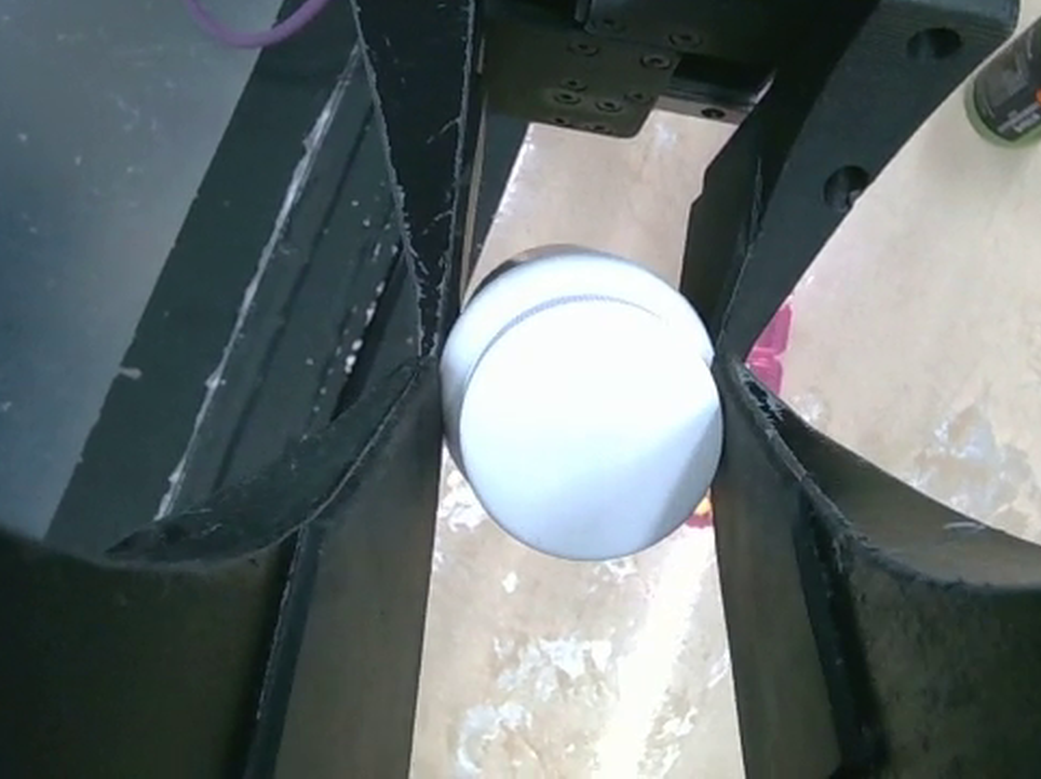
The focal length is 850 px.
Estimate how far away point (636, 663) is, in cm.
40.8
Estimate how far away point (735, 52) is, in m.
0.162
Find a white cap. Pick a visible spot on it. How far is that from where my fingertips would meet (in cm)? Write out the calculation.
Where the fingertips would meet: at (577, 376), depth ≈ 14.9 cm
White cap: at (579, 391), depth ≈ 12.2 cm
Forward = object depth - fingertip depth = 12.2 - 14.9 = -2.7 cm
Right of the fingertips ≈ 0.1 cm
Down from the fingertips ≈ -0.1 cm
Total distance = √(forward² + right² + down²) = √((-2.7)² + 0.1² + (-0.1)²) = 2.7 cm
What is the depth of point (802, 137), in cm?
14.4
